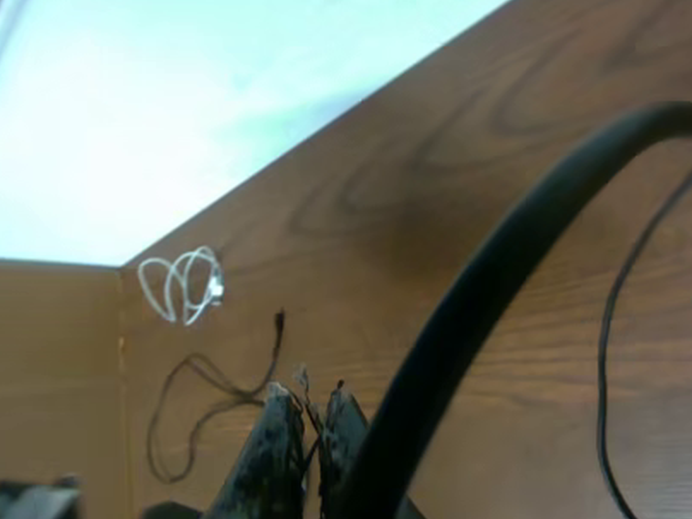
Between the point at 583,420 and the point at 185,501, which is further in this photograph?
the point at 185,501

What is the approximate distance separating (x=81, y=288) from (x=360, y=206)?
63.3cm

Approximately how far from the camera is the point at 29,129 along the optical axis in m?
0.578

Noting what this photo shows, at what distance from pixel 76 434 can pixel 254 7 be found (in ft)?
2.565

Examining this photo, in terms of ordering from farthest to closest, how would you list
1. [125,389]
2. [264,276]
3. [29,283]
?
[125,389], [29,283], [264,276]

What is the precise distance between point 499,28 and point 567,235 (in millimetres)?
203

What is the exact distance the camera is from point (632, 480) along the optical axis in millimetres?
416

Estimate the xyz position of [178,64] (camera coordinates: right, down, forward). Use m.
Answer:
(-0.162, -0.189, 0.520)

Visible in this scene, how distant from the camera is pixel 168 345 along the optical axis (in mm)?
891

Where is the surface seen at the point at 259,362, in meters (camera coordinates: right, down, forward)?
(-0.114, 0.133, 0.722)

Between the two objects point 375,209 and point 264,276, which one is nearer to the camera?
point 375,209

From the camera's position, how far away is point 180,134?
2.086 ft

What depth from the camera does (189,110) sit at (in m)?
0.594

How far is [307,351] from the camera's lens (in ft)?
2.166

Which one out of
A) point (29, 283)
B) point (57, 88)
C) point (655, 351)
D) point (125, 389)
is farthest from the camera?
point (125, 389)

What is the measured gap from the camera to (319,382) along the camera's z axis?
0.643m

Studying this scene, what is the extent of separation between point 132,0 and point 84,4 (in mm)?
39

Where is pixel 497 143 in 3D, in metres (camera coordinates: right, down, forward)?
(0.135, -0.105, 0.508)

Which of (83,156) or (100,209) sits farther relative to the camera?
(100,209)

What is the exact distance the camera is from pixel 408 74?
58.5 centimetres

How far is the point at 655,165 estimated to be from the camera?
41.9 centimetres

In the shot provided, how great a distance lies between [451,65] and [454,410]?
32.8cm

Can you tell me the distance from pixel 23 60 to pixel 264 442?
1.748 ft
